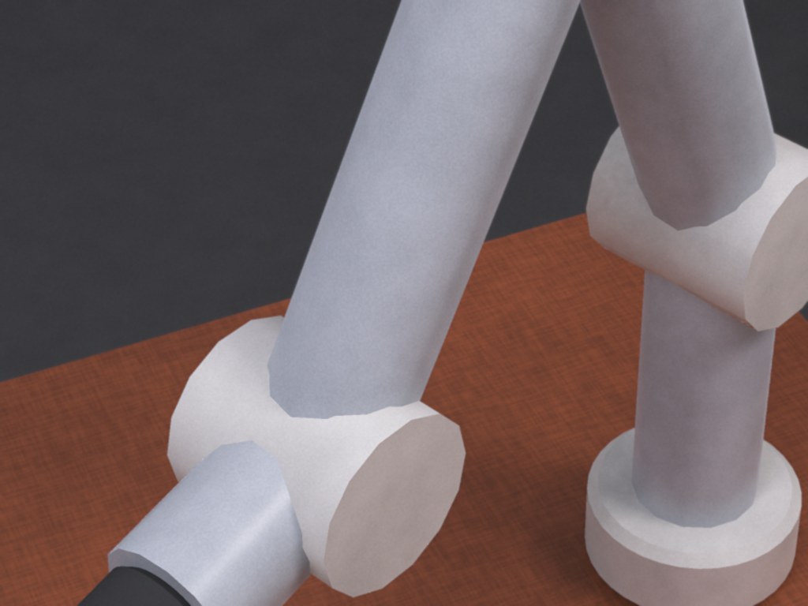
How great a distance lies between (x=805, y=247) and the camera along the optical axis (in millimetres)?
818

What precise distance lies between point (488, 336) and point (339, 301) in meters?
0.348

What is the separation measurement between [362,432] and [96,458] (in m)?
0.307

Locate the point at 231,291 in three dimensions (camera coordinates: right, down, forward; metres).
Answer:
(-0.184, -0.012, 2.528)

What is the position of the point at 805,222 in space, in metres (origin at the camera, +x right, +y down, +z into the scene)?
(0.137, -0.027, 0.809)

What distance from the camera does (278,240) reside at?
102.09 inches

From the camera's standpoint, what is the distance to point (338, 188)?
0.699 metres

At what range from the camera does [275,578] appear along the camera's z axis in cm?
70.5

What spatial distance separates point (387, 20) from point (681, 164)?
2.169 meters

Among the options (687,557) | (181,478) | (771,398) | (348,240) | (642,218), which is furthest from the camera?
(771,398)

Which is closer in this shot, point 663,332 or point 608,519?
point 663,332

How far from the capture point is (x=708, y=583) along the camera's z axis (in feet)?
2.941

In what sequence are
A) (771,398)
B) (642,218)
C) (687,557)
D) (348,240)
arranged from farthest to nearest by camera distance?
(771,398) > (687,557) > (642,218) > (348,240)

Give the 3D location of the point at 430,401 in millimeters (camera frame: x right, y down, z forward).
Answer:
(11, 42, 1010)

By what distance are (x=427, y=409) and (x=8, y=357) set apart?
1.784 meters

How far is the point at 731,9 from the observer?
72.8cm

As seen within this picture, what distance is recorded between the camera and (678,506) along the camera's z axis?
89.7 centimetres

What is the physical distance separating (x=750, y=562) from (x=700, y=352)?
98 millimetres

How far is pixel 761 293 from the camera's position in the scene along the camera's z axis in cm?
80.8

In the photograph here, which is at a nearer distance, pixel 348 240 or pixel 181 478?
pixel 348 240

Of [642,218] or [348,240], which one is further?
[642,218]

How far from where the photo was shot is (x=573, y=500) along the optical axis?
3.160 ft

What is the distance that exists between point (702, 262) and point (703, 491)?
0.395ft
